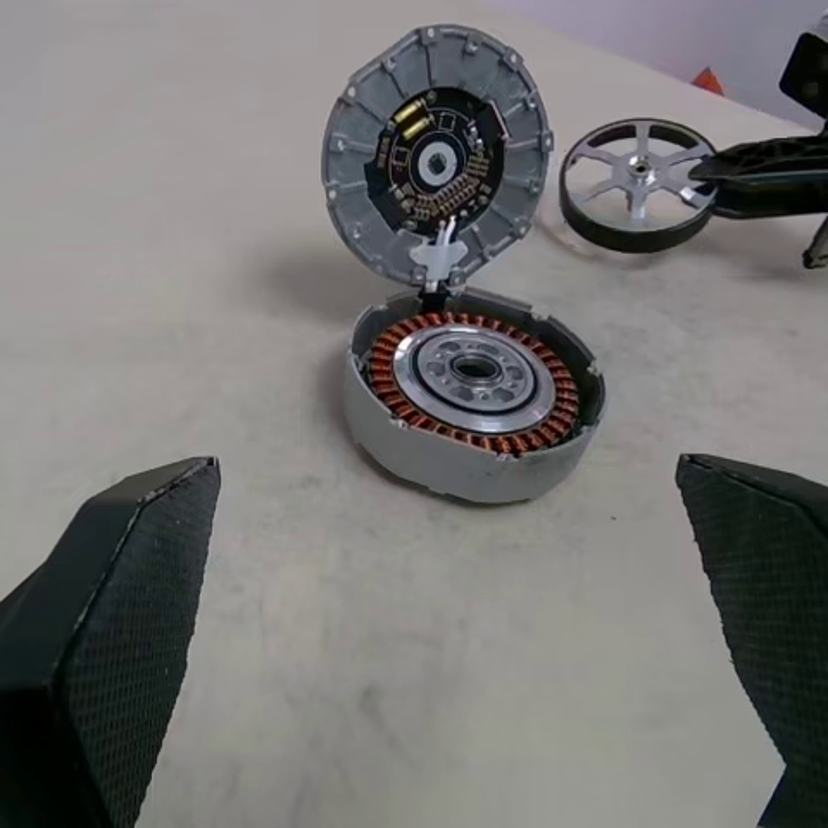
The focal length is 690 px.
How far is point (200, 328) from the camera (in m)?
0.274
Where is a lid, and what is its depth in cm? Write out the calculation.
Location: (439, 138)
Opposite edges: (339, 231), (534, 81)
Span in the image = √((534 − 339)² + (231 − 81)²) = 246 px
True span ≈ 8.4 cm
Distance = focal length × true span ÷ span in the image = 690 × 8.4 ÷ 246 = 23.6 cm
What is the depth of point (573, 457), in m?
0.228
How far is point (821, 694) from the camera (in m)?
0.070
